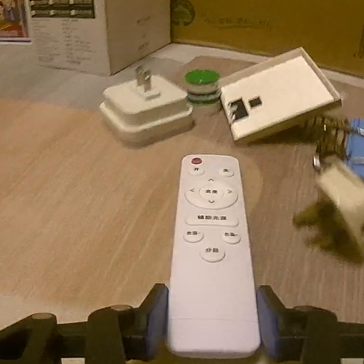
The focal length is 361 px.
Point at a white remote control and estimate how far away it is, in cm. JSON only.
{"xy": [211, 233], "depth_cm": 16.4}
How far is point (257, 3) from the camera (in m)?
0.379
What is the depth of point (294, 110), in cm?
26.9
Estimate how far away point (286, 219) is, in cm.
21.6
